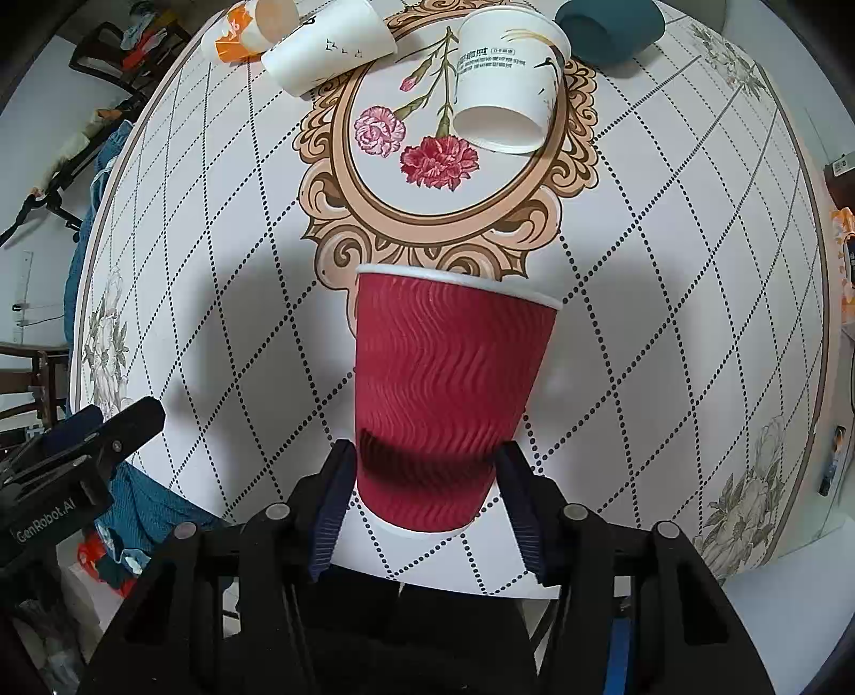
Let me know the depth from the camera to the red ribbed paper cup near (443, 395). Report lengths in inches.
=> 4.0in
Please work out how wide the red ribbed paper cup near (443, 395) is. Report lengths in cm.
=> 6.2cm
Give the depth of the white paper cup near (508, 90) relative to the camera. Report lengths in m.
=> 0.121m
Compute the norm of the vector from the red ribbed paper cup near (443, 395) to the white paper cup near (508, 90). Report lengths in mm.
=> 154mm
